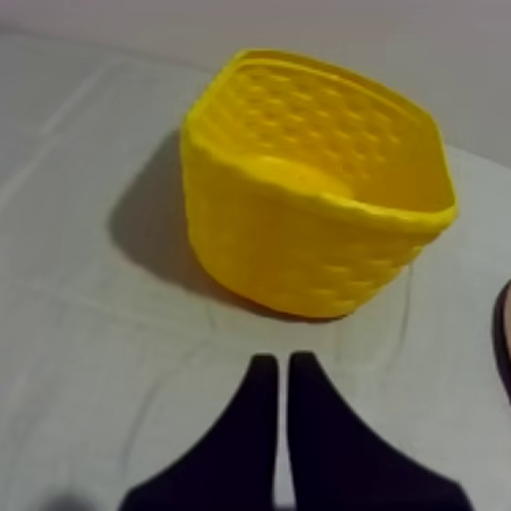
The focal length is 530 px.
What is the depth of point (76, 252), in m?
0.37
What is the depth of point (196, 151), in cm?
31.2
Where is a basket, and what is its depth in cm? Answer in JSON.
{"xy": [360, 156], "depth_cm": 51.3}
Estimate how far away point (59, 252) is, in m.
0.37
